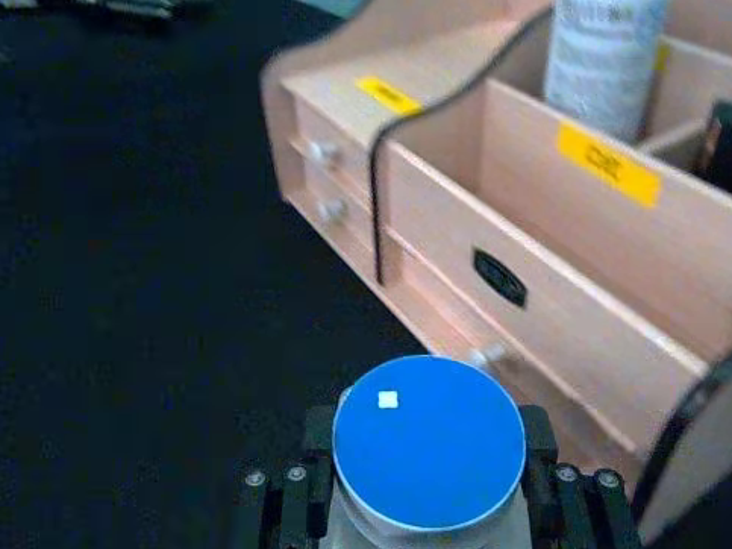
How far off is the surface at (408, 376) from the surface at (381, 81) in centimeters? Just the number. 22.2
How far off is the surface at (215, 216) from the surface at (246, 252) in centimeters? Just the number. 4.6
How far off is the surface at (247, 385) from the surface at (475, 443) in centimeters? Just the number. 16.6
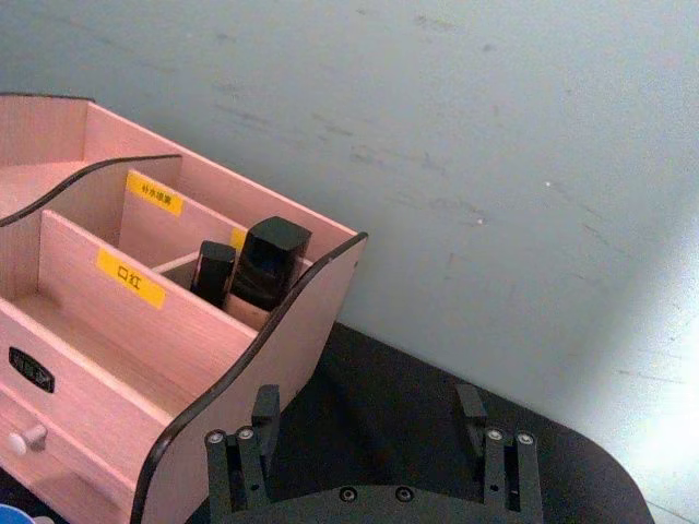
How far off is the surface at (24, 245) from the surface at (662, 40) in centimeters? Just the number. 44.6
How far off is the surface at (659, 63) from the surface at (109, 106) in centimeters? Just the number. 49.6
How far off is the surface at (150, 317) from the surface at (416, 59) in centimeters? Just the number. 28.2
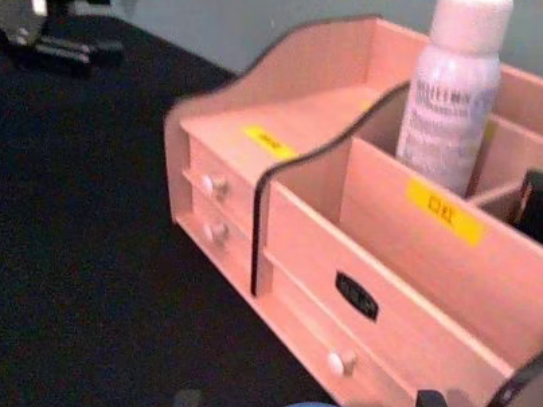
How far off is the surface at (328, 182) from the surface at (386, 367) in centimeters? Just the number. 12.1
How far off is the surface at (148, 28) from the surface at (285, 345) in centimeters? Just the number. 68.0
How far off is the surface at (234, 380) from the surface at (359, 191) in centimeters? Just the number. 13.3
